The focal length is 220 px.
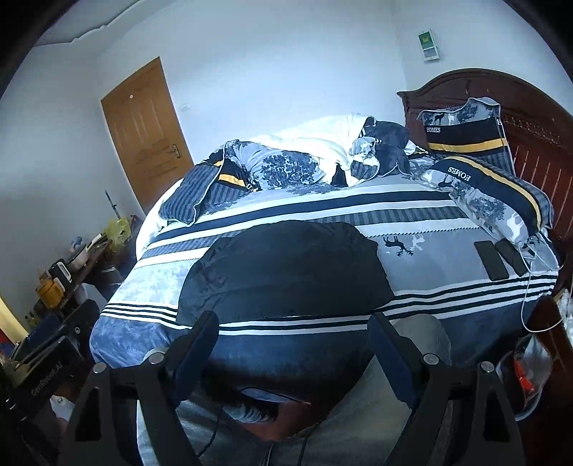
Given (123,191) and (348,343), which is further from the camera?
(123,191)

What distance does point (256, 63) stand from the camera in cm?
152.2

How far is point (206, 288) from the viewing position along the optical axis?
1.721 ft

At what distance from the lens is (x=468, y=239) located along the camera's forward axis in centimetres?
53.6

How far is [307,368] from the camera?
441 mm

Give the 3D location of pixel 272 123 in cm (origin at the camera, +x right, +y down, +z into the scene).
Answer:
(-17.0, -126.9, 191.4)

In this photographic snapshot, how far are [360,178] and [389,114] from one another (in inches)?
58.72

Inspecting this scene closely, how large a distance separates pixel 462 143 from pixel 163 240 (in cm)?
173.4

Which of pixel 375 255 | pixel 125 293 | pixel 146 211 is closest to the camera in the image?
pixel 375 255

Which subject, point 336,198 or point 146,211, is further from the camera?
point 146,211

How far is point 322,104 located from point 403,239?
1.826 meters

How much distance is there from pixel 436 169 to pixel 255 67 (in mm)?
1860

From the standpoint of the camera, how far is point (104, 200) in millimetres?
1695

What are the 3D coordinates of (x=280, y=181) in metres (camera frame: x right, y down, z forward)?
(-0.051, -0.384, 1.166)

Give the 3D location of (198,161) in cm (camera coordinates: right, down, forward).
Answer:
(-99.6, -99.2, 212.2)

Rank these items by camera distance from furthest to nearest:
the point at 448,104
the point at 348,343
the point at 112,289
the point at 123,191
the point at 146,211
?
the point at 146,211
the point at 123,191
the point at 112,289
the point at 448,104
the point at 348,343

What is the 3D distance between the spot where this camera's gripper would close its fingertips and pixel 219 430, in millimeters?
278

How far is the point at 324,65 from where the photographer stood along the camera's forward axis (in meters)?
1.532

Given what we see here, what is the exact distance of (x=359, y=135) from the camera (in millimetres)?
1071

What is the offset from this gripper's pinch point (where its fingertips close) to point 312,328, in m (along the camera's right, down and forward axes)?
(0.048, 0.133, 0.334)

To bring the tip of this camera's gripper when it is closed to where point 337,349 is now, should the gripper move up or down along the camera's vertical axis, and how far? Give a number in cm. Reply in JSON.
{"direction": "down", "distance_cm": 17.0}

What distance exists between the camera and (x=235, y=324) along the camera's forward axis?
1.688 ft

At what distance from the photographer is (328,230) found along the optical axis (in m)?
0.622

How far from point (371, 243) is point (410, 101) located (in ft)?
6.411

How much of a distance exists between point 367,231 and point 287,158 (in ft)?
2.154

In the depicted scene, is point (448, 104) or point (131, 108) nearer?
point (448, 104)

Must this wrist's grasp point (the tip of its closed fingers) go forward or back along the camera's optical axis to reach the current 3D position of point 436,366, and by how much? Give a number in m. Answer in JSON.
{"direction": "back", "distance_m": 0.062}
